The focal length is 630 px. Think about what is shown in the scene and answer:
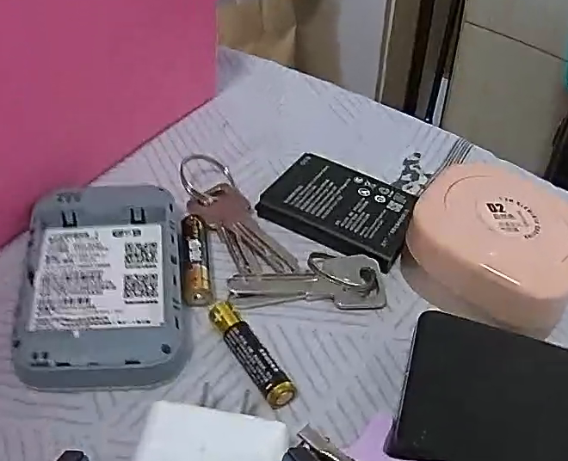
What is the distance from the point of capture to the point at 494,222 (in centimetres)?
24.7

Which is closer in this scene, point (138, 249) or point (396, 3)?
point (138, 249)

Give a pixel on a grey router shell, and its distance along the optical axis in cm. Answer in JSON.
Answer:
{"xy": [95, 292], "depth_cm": 22.9}

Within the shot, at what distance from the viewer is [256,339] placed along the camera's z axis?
221 millimetres

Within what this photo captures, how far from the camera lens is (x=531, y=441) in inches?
7.05

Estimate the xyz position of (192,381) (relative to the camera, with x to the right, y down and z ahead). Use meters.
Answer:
(-0.030, 0.050, 0.207)

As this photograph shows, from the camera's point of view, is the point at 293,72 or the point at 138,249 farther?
the point at 293,72

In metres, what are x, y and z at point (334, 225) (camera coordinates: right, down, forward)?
(0.021, -0.002, 0.269)

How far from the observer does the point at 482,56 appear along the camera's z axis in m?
0.94

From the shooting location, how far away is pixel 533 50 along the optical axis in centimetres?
88.6

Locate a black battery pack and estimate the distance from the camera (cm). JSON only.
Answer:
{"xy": [336, 204], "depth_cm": 28.0}

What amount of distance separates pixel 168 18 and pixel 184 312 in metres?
0.14

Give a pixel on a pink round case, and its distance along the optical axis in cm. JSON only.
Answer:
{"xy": [499, 241], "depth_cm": 24.0}

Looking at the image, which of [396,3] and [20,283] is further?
[396,3]

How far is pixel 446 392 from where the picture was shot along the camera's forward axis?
0.19 m

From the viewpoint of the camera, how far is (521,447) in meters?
0.18

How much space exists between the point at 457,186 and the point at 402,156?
0.07 metres

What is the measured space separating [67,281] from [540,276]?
178mm

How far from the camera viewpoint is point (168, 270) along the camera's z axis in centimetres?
23.9

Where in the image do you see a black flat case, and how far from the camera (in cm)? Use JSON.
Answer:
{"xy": [524, 414], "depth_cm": 18.7}
